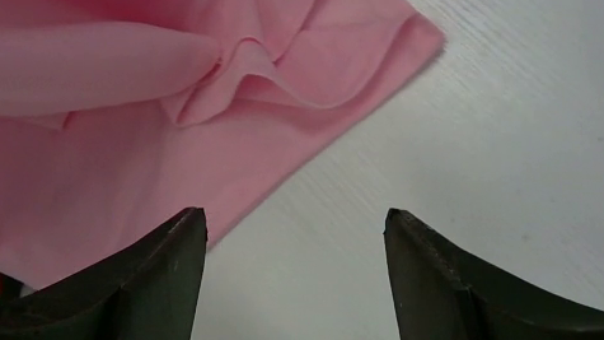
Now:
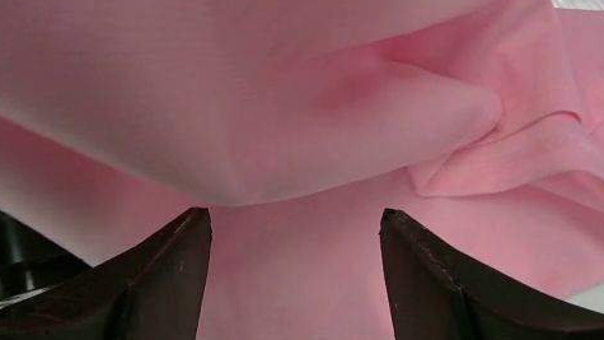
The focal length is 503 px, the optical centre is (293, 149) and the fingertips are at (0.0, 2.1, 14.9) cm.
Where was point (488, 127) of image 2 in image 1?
[213, 64]
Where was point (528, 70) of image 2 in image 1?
[232, 17]
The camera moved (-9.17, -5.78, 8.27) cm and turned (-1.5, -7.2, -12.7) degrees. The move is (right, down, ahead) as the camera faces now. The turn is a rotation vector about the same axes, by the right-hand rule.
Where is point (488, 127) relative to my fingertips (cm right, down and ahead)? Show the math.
Same point in image 1: (213, 64)
Lens distortion: small
Without the rotation = (213, 64) rotated by (1.5, 7.2, 12.7) degrees = (298, 43)
Parallax in x = 298 − 488 = -190 px
Pixels from centre = 298 − 293 = 5 px
Depth = (focal length × move right − pixels from centre × move ahead) ÷ parallax = (503 × (-9.17) − 5 × 8.27) ÷ (-190) = (-4612.51 − 41.35) ÷ (-190) = -4653.86 ÷ (-190) = 24.5 cm
Right of the camera = (x − centre x) × depth ÷ focal length = (488 − 293) × 24.5 ÷ 503 = 9.5 cm
Down from the camera = (y − centre y) × depth ÷ focal length = (127 − 149) × 24.5 ÷ 503 = -1.1 cm
From the fingertips = (right, down, depth) − fingertips = (9.5, -1.1, 24.5) − (0.0, 2.1, 14.9) = (9.5, -3.2, 9.6) cm
Would the fingertips close on that exact spot? no
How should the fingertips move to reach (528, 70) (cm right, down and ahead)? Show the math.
Same point in image 1: (232, 17)
Lens distortion: small
Without the rotation = (232, 17) rotated by (1.5, 7.2, 12.7) degrees = (327, 0)
Parallax in x = 327 − 528 = -201 px
Pixels from centre = 327 − 293 = 34 px
Depth = (focal length × move right − pixels from centre × move ahead) ÷ parallax = (503 × (-9.17) − 34 × 8.27) ÷ (-201) = (-4612.51 − 281.18) ÷ (-201) = -4893.69 ÷ (-201) = 24.3 cm
Right of the camera = (x − centre x) × depth ÷ focal length = (528 − 293) × 24.3 ÷ 503 = 11.4 cm
Down from the camera = (y − centre y) × depth ÷ focal length = (70 − 149) × 24.3 ÷ 503 = -3.8 cm
From the fingertips = (right, down, depth) − fingertips = (11.4, -3.8, 24.3) − (0.0, 2.1, 14.9) = (11.4, -5.9, 9.4) cm
Would the fingertips close on that exact spot? no
